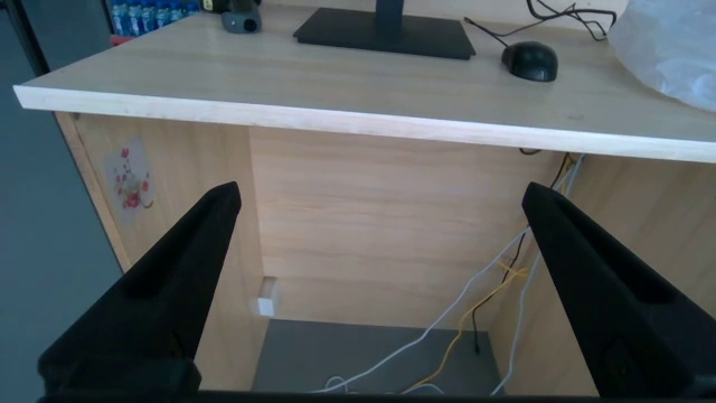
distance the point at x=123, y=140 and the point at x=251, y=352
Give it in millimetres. 780mm
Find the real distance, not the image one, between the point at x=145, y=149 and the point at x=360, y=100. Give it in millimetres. 272mm
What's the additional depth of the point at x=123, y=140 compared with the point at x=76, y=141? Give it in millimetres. 57mm
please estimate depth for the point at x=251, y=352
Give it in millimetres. 1006mm
